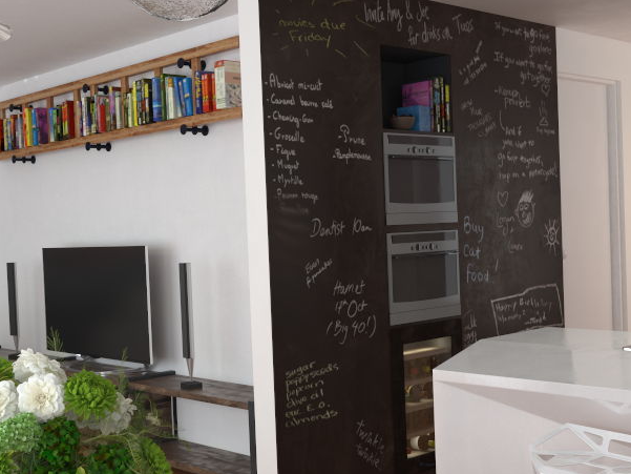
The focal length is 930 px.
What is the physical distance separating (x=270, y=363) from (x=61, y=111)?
9.13ft

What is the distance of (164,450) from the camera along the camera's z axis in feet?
17.3

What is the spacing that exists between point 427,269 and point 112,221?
7.19 ft

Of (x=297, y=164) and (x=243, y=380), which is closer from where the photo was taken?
(x=297, y=164)

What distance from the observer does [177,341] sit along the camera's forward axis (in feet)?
18.2

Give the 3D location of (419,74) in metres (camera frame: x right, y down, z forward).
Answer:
(0.57, -0.90, 5.26)

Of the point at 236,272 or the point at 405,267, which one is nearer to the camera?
the point at 405,267

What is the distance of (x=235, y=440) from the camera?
5192mm

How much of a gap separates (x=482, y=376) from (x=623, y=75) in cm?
421

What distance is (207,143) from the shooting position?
5.27 m

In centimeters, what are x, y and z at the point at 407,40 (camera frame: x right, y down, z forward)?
(47, -101, 485)

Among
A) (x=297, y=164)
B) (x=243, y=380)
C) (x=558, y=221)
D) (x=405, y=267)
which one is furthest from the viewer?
(x=558, y=221)

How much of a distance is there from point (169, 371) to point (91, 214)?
1297 mm

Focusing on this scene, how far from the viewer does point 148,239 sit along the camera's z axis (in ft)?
18.7

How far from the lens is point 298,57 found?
14.1ft

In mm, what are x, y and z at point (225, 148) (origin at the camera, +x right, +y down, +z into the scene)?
(-502, -489, 5160)

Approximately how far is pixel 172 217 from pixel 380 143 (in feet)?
4.88

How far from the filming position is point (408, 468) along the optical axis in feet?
15.7

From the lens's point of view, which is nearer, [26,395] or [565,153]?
[26,395]

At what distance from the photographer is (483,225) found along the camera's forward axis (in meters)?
5.30

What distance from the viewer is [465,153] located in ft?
17.0

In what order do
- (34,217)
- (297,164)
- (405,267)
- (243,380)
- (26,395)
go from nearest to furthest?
(26,395) < (297,164) < (405,267) < (243,380) < (34,217)

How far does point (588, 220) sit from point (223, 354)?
2.68m
